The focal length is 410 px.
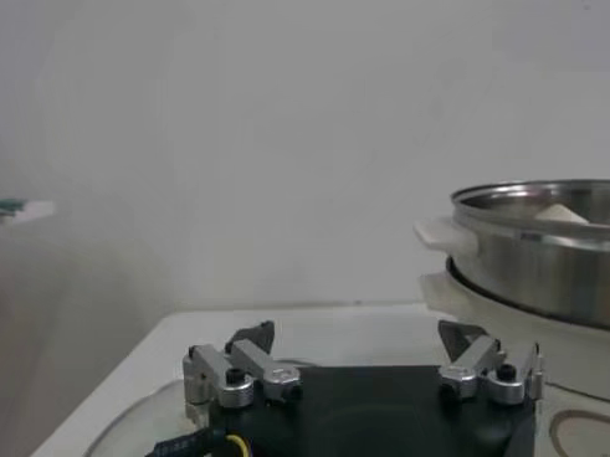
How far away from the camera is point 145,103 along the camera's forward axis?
65.8 cm

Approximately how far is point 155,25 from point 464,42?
0.466 meters

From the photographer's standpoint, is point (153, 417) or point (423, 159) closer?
point (153, 417)

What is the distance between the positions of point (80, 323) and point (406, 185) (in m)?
0.620

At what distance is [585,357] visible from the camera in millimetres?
275

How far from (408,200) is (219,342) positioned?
36.6cm

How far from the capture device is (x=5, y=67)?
660mm

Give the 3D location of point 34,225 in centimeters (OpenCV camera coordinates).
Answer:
(-45.2, -0.5, 71.5)

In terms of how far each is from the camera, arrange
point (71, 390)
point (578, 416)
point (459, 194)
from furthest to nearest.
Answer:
point (71, 390) > point (459, 194) > point (578, 416)

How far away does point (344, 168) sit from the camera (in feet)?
2.160

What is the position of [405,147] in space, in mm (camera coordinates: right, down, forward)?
(162, -130, 644)

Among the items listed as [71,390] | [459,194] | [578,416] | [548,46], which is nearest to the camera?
[578,416]

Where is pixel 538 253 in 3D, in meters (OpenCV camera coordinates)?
(0.169, 0.018, 0.282)

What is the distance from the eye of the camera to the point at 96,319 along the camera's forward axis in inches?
29.41

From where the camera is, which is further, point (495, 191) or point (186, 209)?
point (186, 209)

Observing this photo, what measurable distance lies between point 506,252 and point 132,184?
23.16 inches

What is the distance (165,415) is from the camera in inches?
17.48

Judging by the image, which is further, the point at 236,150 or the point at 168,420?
the point at 236,150

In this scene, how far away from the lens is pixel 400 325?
611 mm

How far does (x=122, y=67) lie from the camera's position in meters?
0.648

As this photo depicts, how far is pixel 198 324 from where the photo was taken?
66.7 centimetres

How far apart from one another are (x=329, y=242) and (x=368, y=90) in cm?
25.2

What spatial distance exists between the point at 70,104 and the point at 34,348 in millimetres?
439
